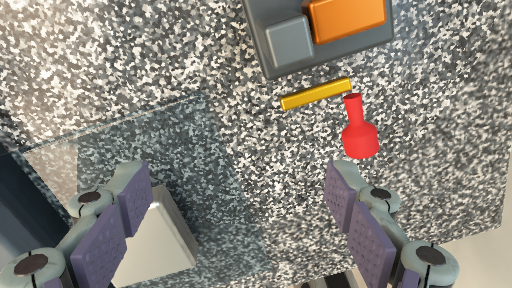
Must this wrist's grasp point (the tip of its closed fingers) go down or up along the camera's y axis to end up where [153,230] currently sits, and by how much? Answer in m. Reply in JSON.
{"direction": "down", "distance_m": 0.093}

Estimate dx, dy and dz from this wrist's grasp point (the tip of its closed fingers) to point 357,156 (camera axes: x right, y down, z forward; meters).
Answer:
(0.097, -0.011, 0.119)

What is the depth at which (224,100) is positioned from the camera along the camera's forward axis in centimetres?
38.4

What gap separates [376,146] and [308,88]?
79mm

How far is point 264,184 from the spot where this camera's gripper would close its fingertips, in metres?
0.314

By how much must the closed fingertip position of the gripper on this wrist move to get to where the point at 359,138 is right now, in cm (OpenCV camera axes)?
(9.5, -2.6, 11.1)

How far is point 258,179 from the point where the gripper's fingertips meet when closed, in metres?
0.308

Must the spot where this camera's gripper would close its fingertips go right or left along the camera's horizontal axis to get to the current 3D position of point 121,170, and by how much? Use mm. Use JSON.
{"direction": "left", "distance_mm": 51}

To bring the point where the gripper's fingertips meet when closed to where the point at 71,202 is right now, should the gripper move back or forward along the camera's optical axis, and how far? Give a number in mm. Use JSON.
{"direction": "back", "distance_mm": 31}

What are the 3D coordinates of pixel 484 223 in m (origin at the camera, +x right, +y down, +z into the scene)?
(0.410, 0.143, 0.528)

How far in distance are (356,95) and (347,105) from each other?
1.1cm

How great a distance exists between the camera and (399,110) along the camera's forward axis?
41.2 centimetres

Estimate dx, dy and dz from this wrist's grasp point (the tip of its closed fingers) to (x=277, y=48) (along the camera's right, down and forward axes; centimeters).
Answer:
(2.2, -8.5, 5.6)

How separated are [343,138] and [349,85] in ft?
0.157

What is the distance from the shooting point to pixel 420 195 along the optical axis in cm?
48.6

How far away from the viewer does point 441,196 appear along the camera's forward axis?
1.610 ft

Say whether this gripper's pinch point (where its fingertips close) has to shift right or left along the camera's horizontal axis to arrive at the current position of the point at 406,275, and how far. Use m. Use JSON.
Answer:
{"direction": "right", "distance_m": 0.049}

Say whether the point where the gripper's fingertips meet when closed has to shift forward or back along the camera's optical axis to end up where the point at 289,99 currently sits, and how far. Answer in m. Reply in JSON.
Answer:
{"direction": "forward", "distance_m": 0.103}

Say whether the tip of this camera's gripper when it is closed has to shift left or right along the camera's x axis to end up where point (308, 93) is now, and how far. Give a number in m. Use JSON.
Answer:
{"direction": "right", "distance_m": 0.051}

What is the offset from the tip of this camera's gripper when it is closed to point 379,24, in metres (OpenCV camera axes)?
(0.105, -0.116, 0.094)
